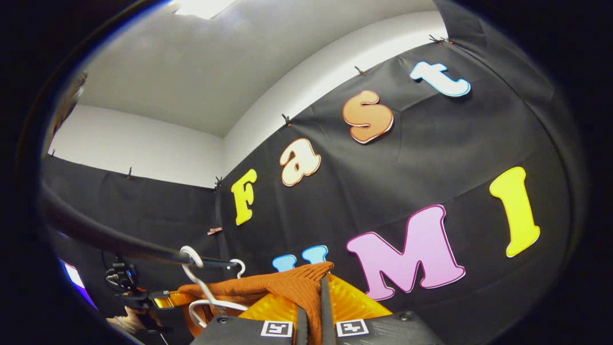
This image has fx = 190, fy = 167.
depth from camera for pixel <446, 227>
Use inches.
Roughly 15.1 inches.
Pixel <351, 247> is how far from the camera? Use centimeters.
Around 55.5 centimeters.
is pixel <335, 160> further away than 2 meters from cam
no
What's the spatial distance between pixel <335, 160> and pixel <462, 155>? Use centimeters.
Just about 46.9 centimeters.
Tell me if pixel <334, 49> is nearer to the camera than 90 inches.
yes
